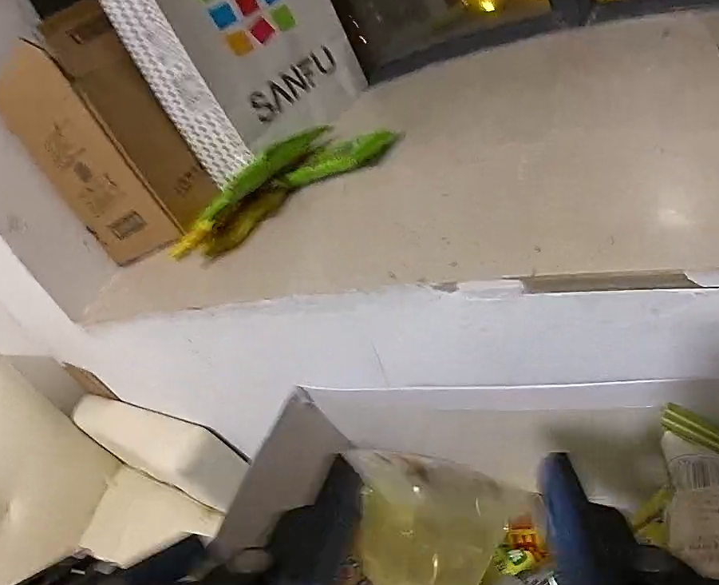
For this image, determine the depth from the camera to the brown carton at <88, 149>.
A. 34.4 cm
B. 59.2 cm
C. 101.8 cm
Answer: B
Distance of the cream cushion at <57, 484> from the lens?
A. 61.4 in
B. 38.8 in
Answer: B
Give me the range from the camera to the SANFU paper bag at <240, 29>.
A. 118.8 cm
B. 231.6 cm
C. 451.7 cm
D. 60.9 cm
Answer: D
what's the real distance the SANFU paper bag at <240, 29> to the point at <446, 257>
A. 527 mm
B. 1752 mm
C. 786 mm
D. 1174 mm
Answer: A
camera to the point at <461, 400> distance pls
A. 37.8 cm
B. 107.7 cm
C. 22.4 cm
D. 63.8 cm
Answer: C
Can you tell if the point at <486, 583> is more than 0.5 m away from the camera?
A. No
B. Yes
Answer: A
